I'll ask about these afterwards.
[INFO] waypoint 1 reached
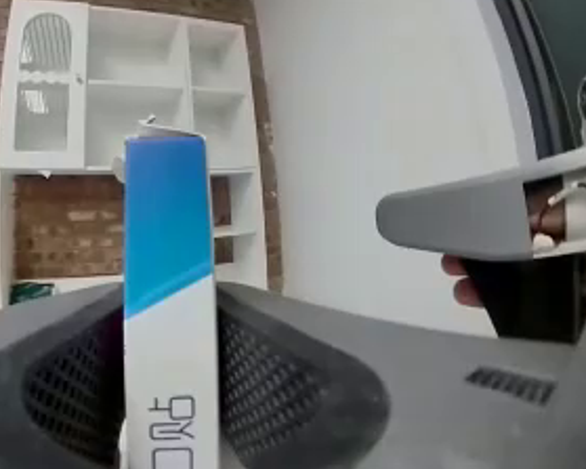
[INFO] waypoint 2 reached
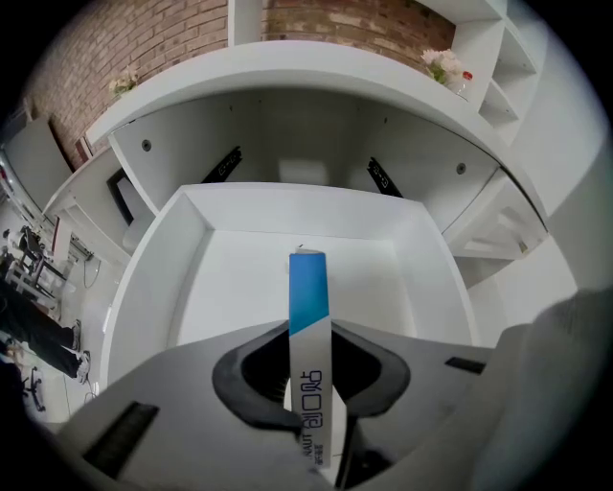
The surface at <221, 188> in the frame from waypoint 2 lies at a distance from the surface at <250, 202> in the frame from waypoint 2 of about 0.04 m.
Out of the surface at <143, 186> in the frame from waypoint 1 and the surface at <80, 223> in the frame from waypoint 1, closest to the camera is the surface at <143, 186> in the frame from waypoint 1.
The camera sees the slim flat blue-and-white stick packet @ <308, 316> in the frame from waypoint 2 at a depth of 0.08 m.
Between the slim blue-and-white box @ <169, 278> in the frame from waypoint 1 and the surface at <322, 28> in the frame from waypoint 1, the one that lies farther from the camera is the surface at <322, 28> in the frame from waypoint 1.
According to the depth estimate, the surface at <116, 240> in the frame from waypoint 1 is 1.30 m from the camera.
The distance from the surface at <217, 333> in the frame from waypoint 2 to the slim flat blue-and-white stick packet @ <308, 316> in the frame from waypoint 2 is 0.14 m.
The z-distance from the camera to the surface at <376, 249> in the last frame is 0.22 m.
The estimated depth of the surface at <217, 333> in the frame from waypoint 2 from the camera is 0.14 m.
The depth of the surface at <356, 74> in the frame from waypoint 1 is 1.30 m.
